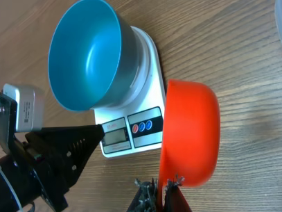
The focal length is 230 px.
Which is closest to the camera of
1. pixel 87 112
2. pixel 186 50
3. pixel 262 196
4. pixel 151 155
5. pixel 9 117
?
pixel 9 117

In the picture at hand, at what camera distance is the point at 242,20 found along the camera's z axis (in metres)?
0.298

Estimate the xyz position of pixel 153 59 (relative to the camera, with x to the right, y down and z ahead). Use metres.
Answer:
(0.021, -0.073, 0.358)

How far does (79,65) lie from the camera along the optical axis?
41.8cm

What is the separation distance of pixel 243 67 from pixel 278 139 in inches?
4.09

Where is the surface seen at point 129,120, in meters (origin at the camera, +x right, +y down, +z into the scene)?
(-0.019, 0.025, 0.382)

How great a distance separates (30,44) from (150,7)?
0.409 meters

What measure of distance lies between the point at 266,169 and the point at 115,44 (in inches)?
11.74

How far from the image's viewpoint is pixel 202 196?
0.314 metres

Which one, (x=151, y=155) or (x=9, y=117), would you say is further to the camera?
(x=151, y=155)

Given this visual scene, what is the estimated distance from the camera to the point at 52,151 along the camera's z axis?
0.764 feet

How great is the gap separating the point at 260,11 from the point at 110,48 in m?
0.239

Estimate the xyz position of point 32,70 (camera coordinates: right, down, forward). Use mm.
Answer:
(-289, -95, 638)

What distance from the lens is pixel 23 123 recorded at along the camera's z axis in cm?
22.2

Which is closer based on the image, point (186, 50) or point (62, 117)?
point (186, 50)

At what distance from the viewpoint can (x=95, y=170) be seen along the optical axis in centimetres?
45.7

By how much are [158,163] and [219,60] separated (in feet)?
0.611

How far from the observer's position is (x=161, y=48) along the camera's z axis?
1.242 feet

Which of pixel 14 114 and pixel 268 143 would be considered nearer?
pixel 14 114

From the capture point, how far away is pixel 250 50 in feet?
0.941

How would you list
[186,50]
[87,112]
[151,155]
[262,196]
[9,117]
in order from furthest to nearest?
[87,112]
[151,155]
[186,50]
[262,196]
[9,117]

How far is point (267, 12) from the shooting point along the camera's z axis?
0.911 ft

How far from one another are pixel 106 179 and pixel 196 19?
1.072 feet
